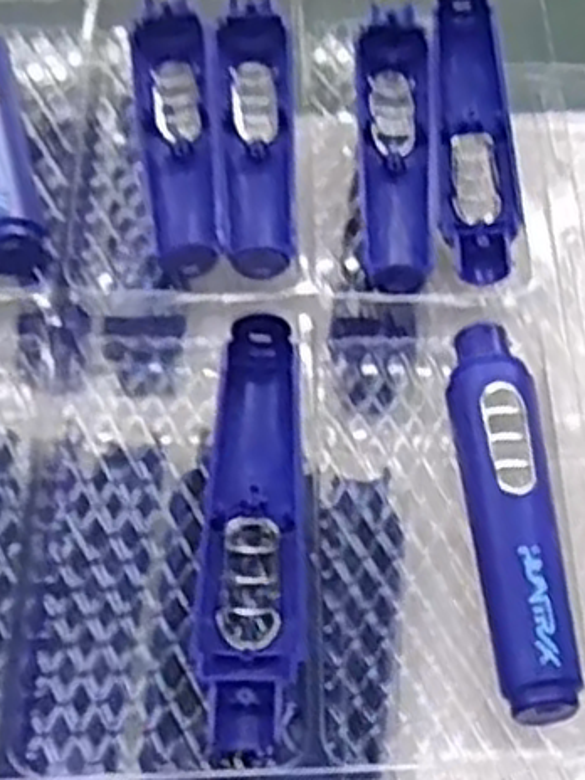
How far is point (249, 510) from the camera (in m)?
0.433
